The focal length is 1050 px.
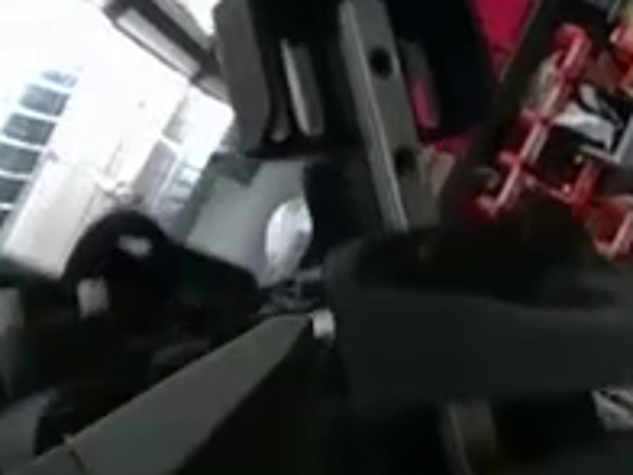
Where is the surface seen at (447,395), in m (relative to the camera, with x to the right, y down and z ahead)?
(0.022, 0.026, 0.174)

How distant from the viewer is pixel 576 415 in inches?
7.40

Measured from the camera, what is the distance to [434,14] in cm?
22.0

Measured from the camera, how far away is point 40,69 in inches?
173.98

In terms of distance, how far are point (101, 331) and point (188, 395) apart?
157mm

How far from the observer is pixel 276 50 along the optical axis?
19.5 cm

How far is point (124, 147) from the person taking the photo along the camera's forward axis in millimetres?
5202

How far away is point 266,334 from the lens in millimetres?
102

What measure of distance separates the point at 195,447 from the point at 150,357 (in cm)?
13.2

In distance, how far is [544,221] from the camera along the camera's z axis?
196mm

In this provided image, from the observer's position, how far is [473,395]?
0.564 feet

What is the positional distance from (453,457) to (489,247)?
0.039 m

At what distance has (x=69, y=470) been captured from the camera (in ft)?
0.247

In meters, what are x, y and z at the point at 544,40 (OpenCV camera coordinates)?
(0.511, -0.441, 2.271)

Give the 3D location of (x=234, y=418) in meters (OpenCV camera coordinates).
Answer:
(-0.006, 0.014, 0.083)

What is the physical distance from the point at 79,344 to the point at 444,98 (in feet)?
0.306
